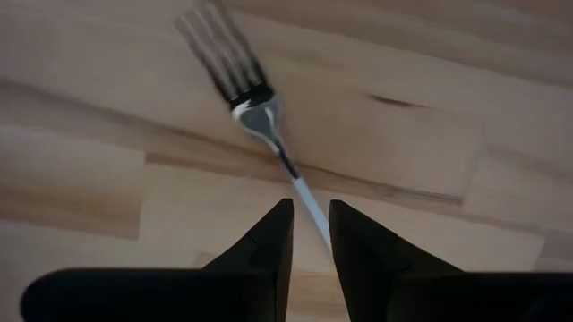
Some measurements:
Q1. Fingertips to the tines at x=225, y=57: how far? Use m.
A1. It measures 0.076 metres.

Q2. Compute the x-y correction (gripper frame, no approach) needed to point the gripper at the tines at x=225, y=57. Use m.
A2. It's 0.037 metres to the left and 0.056 metres up.

